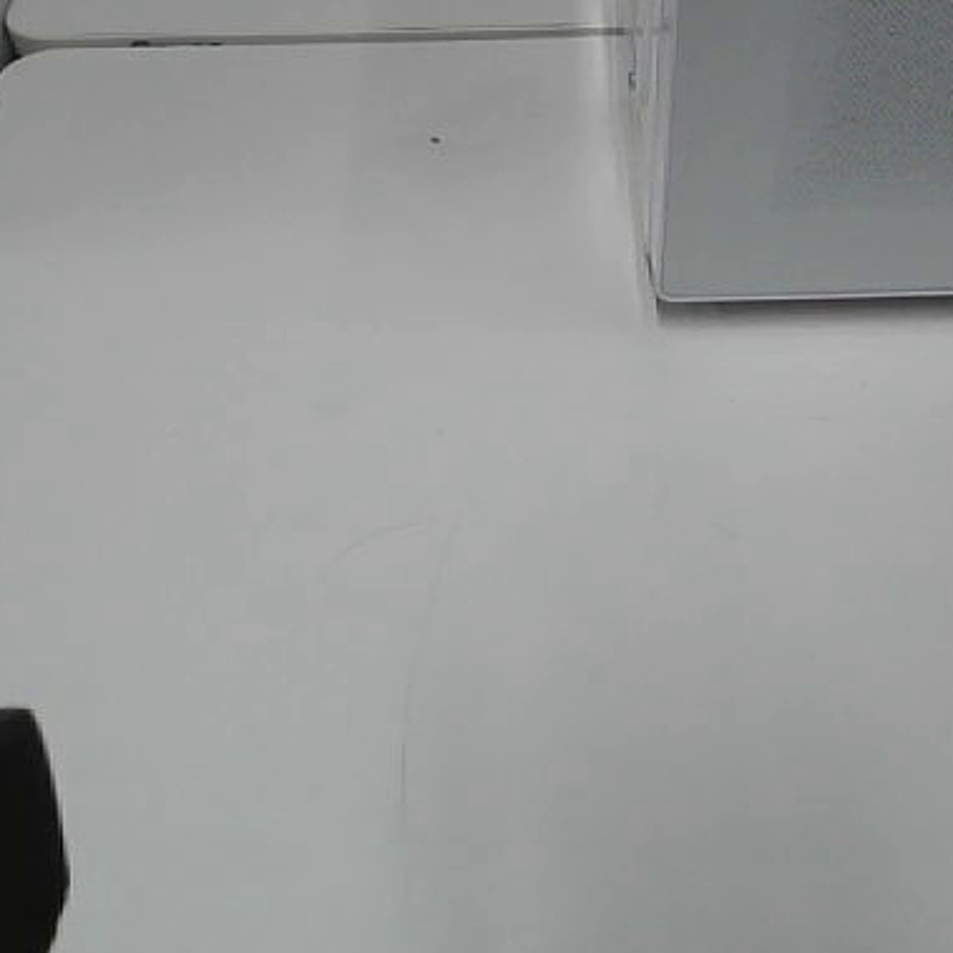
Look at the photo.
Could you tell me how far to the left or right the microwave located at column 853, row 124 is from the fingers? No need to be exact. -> Best guess: 12 centimeters right.
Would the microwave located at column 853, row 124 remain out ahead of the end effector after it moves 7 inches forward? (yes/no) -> yes
